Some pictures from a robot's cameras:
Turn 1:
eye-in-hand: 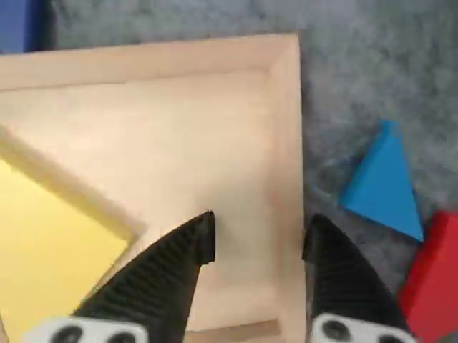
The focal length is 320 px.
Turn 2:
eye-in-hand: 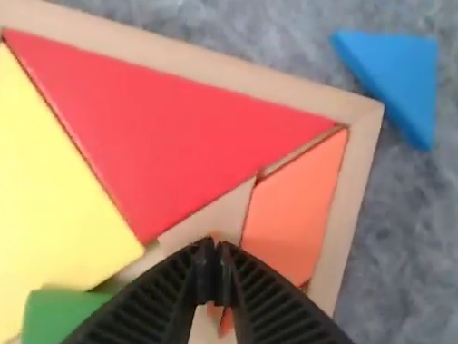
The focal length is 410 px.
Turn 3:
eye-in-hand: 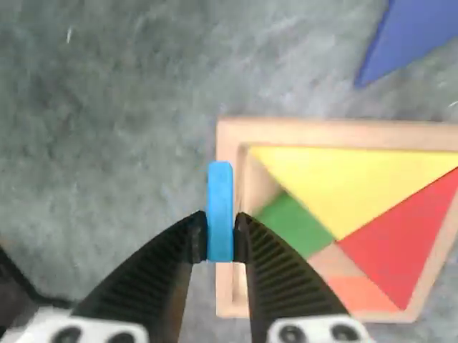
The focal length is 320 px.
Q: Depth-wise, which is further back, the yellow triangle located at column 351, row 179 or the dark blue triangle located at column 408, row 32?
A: yellow triangle
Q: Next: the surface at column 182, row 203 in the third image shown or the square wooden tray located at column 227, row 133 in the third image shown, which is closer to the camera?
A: square wooden tray located at column 227, row 133 in the third image shown
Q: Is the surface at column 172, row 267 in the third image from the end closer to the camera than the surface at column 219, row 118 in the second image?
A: Yep.
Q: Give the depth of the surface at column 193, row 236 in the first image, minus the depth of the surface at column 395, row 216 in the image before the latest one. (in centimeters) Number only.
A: -3.1
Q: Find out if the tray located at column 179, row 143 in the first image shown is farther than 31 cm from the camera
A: Nope.
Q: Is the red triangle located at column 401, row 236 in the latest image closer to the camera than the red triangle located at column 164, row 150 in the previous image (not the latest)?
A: Nope.
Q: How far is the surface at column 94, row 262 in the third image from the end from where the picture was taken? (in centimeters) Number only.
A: 12.7
